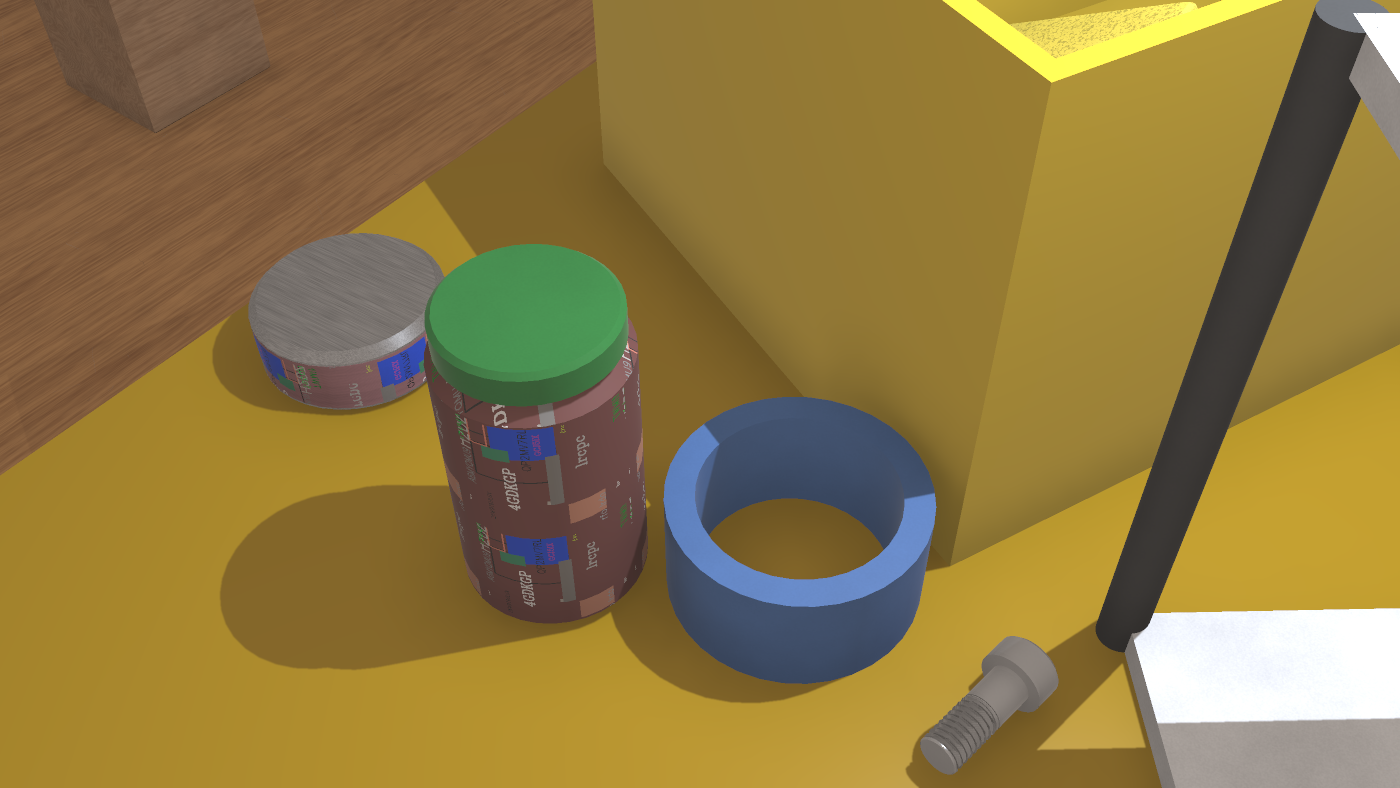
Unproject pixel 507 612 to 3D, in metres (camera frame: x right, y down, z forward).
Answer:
(-0.072, 0.081, 0.512)

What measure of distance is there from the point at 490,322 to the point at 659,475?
5.94 inches

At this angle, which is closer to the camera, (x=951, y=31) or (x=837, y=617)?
(x=951, y=31)

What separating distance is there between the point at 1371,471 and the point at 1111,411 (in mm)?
133

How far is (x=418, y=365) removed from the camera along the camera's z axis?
59.1 centimetres

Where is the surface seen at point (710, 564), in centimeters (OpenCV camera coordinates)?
(0.4, 5.9, 47.7)

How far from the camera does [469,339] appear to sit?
0.432 m

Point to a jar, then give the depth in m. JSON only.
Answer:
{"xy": [540, 429], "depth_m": 0.434}

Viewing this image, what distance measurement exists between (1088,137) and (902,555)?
0.158 m

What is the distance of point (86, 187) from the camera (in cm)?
204.2

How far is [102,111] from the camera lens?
7.146ft

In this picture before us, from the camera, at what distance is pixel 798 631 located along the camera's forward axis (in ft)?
1.559

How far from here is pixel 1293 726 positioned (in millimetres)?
472

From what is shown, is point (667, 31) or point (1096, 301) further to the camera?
point (667, 31)

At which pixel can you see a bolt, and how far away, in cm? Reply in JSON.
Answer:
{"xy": [991, 702], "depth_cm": 47.0}

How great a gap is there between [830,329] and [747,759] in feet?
0.571

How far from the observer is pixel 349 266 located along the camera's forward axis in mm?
607

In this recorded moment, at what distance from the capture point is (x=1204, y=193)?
0.454 metres

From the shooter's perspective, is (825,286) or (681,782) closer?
(681,782)
